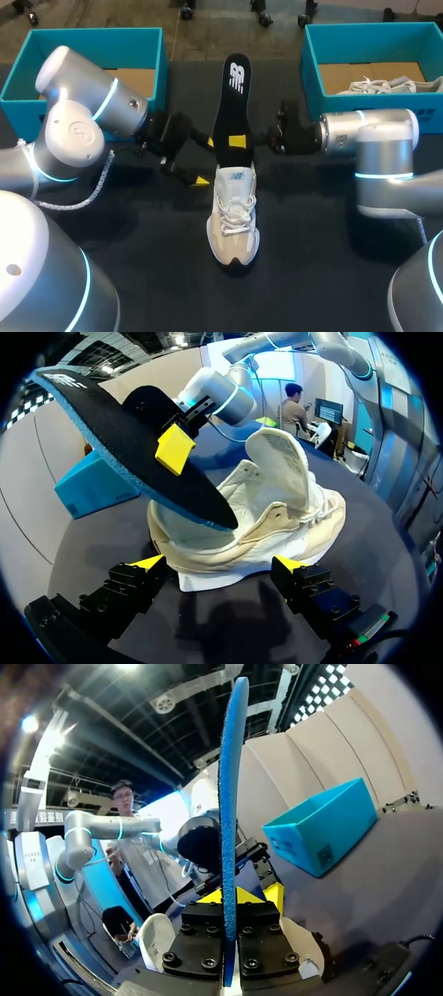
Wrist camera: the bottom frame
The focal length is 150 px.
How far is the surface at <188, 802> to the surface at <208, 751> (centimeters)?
The distance is about 481.9cm.
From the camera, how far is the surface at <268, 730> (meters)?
Somewhere near 5.063m.
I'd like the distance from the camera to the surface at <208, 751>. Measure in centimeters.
Roughly 560.6cm.
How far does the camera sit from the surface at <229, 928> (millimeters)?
Roughly 66mm from the viewpoint.
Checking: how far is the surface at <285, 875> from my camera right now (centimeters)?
Maybe 40.8cm.
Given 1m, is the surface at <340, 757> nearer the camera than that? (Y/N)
N
